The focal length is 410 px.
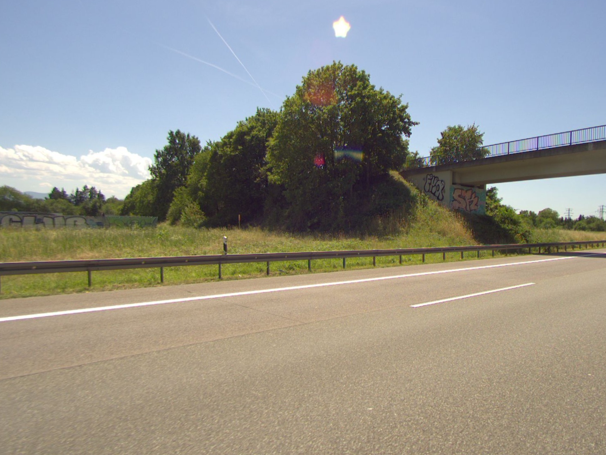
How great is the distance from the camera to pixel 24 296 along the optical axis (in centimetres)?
967

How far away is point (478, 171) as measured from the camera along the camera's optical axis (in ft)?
131

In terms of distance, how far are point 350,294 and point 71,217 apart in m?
49.6

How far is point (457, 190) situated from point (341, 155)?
1149 centimetres

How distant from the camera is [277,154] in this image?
40687 mm

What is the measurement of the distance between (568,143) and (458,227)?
31.6ft

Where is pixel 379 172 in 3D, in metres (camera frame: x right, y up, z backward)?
(8.16, 5.62, -43.14)

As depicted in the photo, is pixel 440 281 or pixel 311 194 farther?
pixel 311 194

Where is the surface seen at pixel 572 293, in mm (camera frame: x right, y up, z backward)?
(6580, -1541, -9753)

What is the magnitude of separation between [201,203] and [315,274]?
2320 inches

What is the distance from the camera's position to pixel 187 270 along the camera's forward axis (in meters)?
15.2

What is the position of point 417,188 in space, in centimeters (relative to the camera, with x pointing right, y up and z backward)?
(1119, 363, -3943)

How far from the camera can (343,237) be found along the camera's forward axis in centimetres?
2976

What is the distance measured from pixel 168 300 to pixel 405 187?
33366mm

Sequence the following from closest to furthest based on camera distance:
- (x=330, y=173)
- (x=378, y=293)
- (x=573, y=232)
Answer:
(x=378, y=293), (x=330, y=173), (x=573, y=232)

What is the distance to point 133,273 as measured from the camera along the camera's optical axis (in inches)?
562

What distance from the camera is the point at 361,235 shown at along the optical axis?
32.8 m

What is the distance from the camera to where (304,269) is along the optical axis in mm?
16262

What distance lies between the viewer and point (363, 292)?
9.96 m

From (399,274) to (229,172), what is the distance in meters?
52.0

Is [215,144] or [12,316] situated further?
[215,144]

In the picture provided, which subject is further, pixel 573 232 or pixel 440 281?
pixel 573 232

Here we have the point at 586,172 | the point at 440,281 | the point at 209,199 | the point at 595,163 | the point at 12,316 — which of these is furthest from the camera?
the point at 209,199
